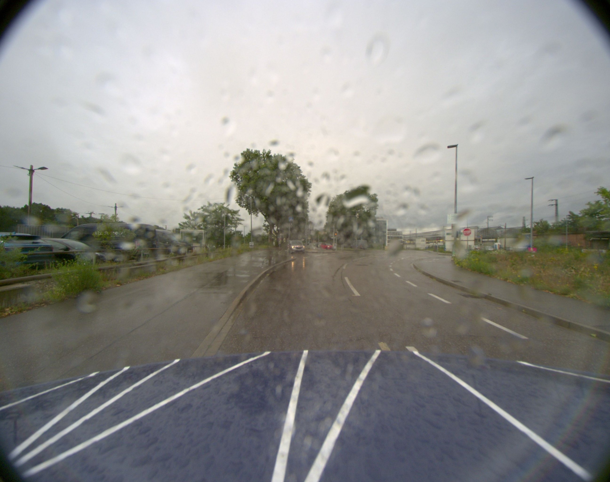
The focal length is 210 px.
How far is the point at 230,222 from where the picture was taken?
27.0m

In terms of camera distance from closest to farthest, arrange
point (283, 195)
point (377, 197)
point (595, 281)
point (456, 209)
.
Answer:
point (595, 281)
point (456, 209)
point (283, 195)
point (377, 197)

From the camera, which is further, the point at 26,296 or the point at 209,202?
the point at 209,202

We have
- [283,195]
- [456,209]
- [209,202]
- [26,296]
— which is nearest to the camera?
[26,296]

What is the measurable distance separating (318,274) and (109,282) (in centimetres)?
776

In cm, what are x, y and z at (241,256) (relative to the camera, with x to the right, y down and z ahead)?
(-587, 122, 1933)

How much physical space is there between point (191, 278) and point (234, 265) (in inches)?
184

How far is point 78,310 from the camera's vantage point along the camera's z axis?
16.4 feet

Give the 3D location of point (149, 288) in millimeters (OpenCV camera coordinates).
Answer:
(-4933, 1416, 6738)

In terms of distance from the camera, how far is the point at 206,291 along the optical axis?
6.53 m

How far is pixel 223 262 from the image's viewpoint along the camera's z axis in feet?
47.4

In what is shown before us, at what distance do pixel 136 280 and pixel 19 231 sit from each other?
77.2 ft

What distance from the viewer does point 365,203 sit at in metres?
73.4

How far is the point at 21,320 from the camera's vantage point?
412cm

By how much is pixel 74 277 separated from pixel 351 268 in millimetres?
11087

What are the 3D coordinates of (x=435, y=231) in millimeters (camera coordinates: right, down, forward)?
(38806, -3503, 64287)

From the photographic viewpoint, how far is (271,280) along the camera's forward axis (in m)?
8.85

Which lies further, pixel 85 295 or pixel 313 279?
pixel 313 279

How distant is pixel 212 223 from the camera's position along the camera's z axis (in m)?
27.2

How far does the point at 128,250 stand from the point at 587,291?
1723cm

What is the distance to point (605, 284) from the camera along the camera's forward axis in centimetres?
605

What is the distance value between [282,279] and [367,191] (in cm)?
7332

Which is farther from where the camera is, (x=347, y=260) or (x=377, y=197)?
(x=377, y=197)
